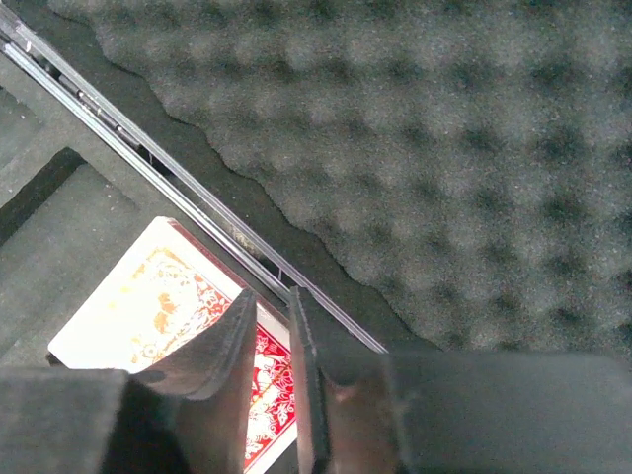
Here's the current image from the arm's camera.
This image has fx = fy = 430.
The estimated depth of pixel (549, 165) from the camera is 13 cm.
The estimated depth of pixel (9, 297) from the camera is 17 cm.
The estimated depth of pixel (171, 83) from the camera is 16 cm.
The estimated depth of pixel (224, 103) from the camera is 16 cm.
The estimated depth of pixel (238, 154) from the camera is 16 cm.
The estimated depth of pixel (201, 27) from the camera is 15 cm.
